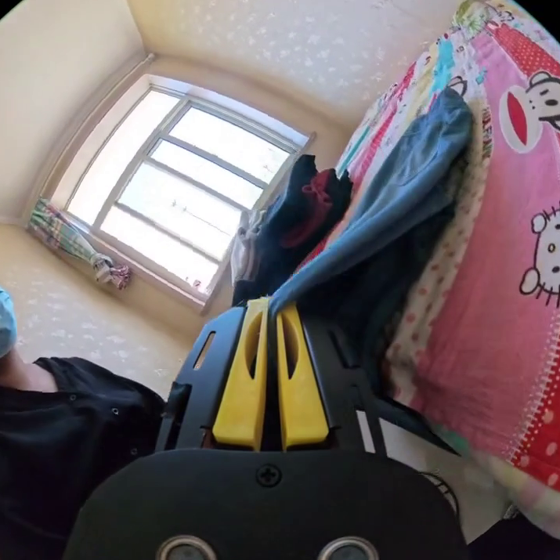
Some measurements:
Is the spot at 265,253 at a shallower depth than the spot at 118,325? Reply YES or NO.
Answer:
YES
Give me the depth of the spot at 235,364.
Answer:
Depth: 8 cm.
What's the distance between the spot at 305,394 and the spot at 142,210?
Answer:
Around 233 cm, point to point.
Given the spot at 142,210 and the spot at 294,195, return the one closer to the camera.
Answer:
The nearer one is the spot at 294,195.
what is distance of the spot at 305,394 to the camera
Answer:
The camera is 7 cm from the spot at 305,394.
